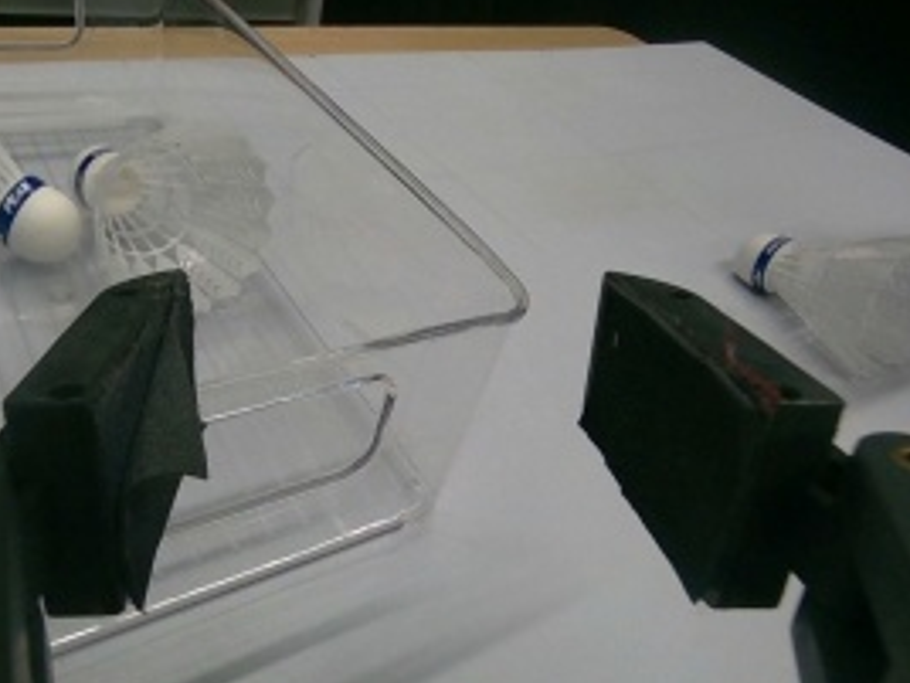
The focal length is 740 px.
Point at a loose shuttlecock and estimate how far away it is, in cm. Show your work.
Position in the image: (860, 280)
Edge pixels: (843, 239), (843, 368)
Apparent size = 368 - 239 = 129 px
True size ≈ 5.5 cm
Distance = focal length * true size / apparent size = 740 * 5.5 / 129 = 31.6 cm
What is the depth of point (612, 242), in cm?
36.5
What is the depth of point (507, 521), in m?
0.22
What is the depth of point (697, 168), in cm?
46.2
